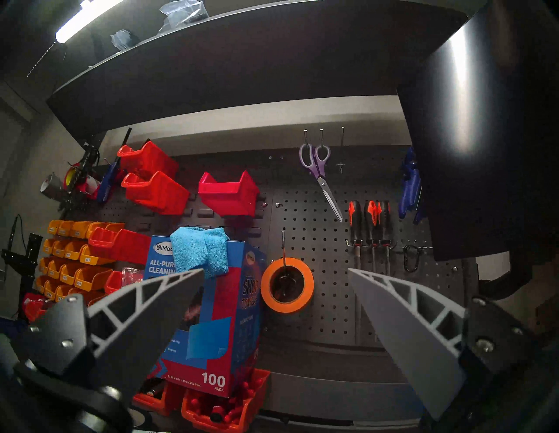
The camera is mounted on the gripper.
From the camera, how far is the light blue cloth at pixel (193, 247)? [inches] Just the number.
13.0

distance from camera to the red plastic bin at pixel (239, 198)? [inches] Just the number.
18.2

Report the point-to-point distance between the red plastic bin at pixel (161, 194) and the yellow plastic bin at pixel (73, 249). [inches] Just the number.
17.1

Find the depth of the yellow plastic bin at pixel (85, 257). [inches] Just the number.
21.8

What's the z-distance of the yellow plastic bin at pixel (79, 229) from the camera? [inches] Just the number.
24.0

